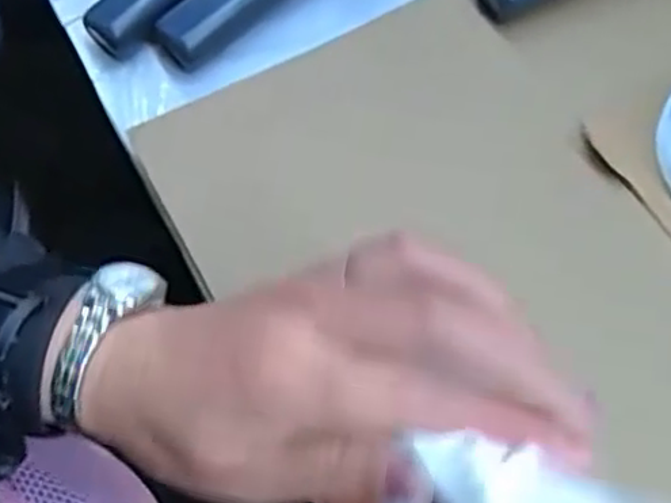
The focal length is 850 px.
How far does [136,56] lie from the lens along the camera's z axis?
0.491 meters

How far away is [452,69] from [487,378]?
0.257 m

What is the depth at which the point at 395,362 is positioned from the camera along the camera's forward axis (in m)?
0.269

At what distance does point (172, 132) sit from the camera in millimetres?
455

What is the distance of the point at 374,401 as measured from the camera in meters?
0.268

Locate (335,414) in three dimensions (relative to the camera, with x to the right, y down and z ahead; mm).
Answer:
(-1, 48, 269)

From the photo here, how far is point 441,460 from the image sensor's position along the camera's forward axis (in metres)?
0.248

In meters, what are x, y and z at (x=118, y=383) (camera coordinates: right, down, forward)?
(-0.080, 0.047, 0.313)

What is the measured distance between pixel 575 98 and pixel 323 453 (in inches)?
10.86

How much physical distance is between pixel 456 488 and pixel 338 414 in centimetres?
4.2

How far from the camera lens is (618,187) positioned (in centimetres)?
44.4

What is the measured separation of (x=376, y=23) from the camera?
19.36 inches

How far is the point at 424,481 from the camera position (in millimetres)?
252

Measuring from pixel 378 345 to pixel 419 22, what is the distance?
0.275 metres

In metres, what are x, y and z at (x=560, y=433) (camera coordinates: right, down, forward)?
(0.063, 0.050, 0.259)

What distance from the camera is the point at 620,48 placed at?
1.553 feet

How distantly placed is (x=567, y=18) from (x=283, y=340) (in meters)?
0.303
